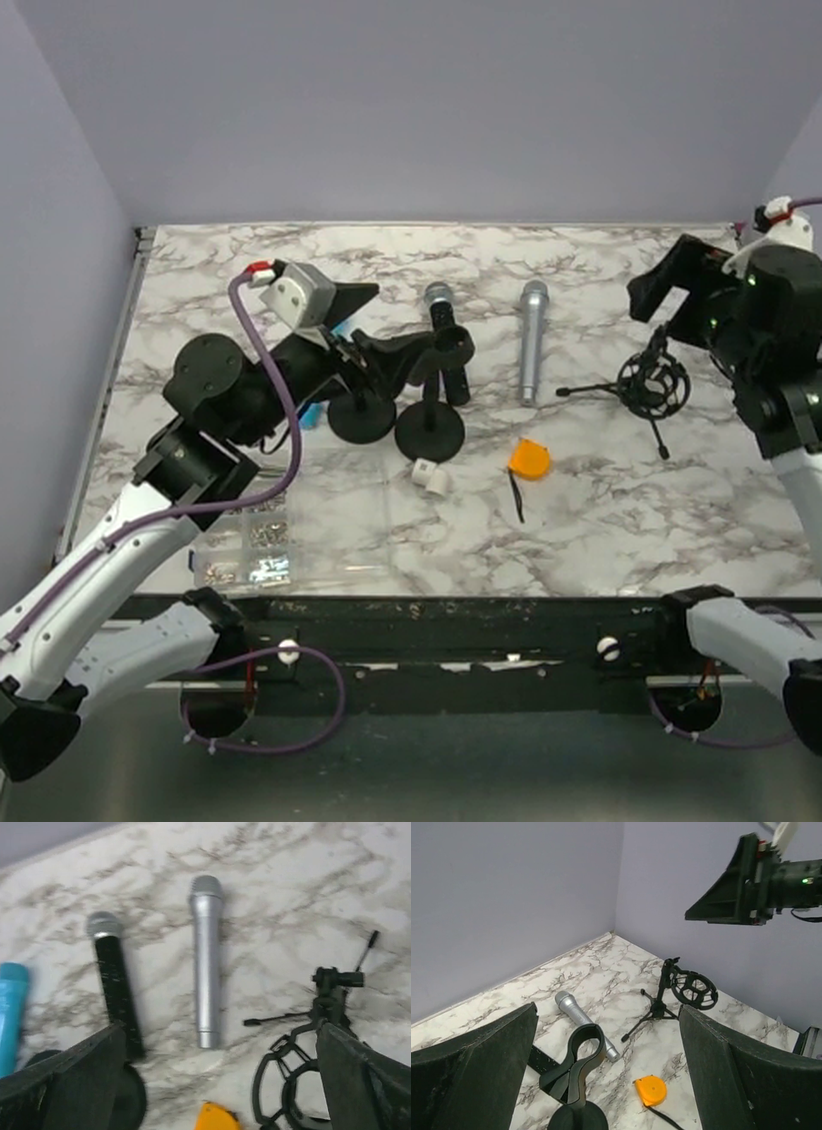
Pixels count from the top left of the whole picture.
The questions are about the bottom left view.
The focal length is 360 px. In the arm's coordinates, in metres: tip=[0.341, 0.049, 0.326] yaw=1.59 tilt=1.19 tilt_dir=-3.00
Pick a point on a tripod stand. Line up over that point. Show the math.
Tripod stand: at (332, 1001)
Going straight down, the gripper lands at: (310, 1071)
Offset right in the picture ≈ 0.040 m
Offset up in the picture ≈ 0.045 m
Picture right, in the arm's axes = (cos(yaw), sin(yaw)) = (cos(1.59), sin(1.59)) = (-0.019, 1.000)
Picture up, in the arm's axes = (-sin(yaw), cos(yaw)) = (-1.000, -0.019)
Move = offset right × picture right + offset up × picture up = 0.040 × (-0.019, 1.000) + 0.045 × (-1.000, -0.019) = (-0.046, 0.039) m
Target = tip + move = (0.341, 0.049) + (-0.046, 0.039) = (0.295, 0.088) m
Distance to move = √((-0.046)² + 0.039²) = 0.060 m
Lined up already (within 0.02 m)? 0.060 ≥ 0.02, so no
